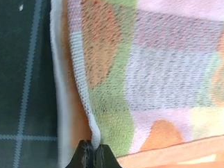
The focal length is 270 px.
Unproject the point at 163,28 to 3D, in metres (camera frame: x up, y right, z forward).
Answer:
(0.031, 0.030, 0.162)

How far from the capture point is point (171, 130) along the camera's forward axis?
0.187 meters

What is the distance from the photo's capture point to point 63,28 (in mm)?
143

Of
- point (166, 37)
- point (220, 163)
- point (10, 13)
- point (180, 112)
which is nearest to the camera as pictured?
point (10, 13)

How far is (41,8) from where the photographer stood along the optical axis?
14.2cm

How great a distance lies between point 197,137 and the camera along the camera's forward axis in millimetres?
199

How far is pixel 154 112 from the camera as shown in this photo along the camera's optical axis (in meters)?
0.177

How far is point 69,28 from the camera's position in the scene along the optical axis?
5.64 inches

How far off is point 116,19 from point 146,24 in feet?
0.059

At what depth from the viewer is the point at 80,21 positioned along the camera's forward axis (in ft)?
0.473

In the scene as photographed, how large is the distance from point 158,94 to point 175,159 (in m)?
0.058

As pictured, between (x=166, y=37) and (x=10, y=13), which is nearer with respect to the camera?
(x=10, y=13)

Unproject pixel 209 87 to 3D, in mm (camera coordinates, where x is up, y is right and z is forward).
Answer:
(-2, 66, 188)

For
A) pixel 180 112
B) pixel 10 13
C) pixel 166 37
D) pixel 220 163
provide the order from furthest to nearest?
pixel 220 163 → pixel 180 112 → pixel 166 37 → pixel 10 13

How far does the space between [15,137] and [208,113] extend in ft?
0.433

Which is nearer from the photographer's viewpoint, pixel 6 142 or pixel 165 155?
pixel 6 142

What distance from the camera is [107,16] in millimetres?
149

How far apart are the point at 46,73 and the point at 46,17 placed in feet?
0.098

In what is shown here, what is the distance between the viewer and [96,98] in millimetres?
159

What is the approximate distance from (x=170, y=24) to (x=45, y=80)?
0.257 ft

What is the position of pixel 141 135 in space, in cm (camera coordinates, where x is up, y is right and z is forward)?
(-3.4, 2.0, 17.9)

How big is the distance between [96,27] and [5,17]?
1.81 inches

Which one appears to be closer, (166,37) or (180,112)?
(166,37)
